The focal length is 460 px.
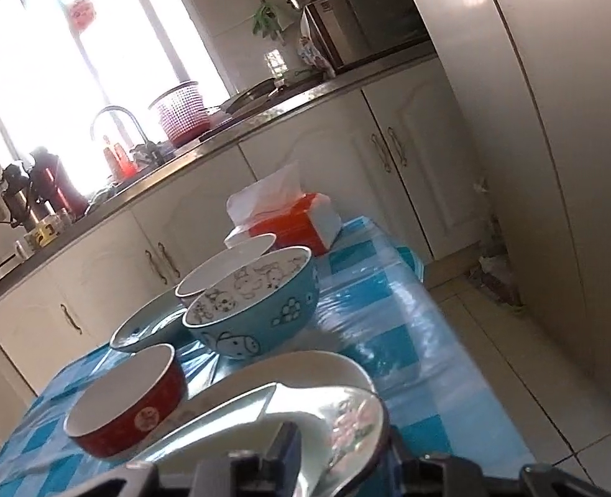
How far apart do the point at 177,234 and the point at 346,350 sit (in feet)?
3.62

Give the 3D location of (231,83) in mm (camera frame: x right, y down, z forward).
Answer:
(-275, -610, 1614)

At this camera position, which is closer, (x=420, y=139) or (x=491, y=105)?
(x=491, y=105)

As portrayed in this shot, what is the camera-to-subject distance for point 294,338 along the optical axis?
35.6 centimetres

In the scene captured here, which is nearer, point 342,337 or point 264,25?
point 342,337

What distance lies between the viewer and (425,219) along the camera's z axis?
4.407ft

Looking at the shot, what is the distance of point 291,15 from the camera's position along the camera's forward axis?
4.987 feet

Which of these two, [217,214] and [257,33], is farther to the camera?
[257,33]

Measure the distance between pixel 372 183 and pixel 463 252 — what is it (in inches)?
14.10

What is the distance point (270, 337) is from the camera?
0.32m

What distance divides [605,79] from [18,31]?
2.17 metres

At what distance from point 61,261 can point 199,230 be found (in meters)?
0.47

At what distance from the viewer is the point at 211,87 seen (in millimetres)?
1700

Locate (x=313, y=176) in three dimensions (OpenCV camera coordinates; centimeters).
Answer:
(2.1, -20.4, 130.1)

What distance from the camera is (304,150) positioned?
1.28 m

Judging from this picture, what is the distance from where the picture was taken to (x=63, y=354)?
4.652 ft

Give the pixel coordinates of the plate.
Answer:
[344, 425]

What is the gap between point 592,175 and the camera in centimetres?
54.1
